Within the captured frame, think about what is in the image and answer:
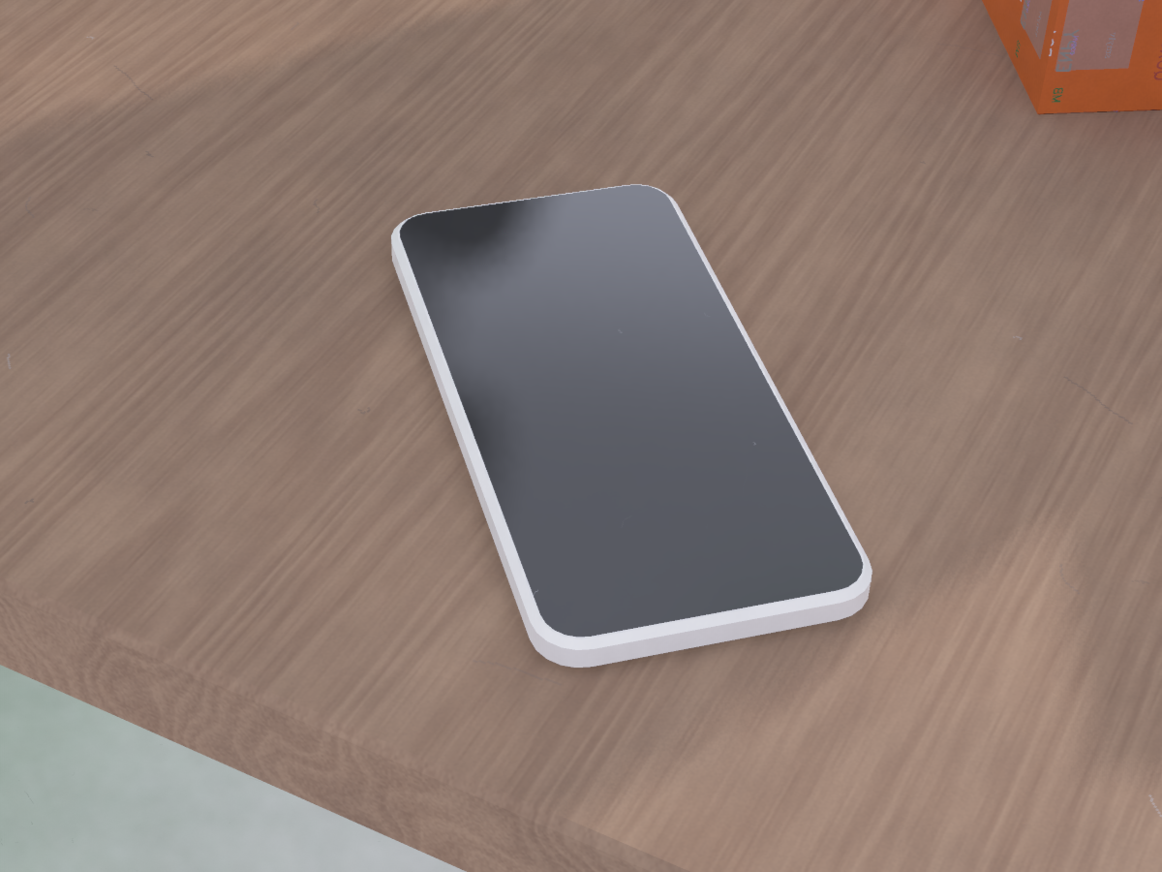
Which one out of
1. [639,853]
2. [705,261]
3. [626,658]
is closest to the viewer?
[639,853]

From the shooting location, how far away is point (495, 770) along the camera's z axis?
40.9 centimetres

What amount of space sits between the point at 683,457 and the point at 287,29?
209 mm

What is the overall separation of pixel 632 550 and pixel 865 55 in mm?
216

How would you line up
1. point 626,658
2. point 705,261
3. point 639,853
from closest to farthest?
point 639,853 < point 626,658 < point 705,261

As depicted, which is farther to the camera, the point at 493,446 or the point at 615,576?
the point at 493,446

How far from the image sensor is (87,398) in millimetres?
484

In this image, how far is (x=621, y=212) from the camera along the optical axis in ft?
1.74

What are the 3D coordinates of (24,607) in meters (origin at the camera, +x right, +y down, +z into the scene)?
(-0.112, 0.035, 0.441)

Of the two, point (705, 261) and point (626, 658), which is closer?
point (626, 658)

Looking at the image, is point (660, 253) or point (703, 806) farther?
point (660, 253)

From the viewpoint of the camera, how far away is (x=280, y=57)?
0.59m

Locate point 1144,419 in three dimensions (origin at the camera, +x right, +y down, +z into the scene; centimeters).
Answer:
(12.6, -0.4, 49.1)

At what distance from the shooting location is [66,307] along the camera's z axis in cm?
50.8

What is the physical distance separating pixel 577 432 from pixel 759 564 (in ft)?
0.17

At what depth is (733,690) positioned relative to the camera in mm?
426

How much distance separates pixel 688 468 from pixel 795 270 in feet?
0.28

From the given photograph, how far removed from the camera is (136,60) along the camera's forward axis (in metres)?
0.59

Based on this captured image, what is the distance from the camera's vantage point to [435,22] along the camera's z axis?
0.61 m

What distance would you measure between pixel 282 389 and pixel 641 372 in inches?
3.16

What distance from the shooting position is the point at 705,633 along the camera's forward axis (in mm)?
430

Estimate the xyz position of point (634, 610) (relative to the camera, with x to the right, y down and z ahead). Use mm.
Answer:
(11, 34, 429)
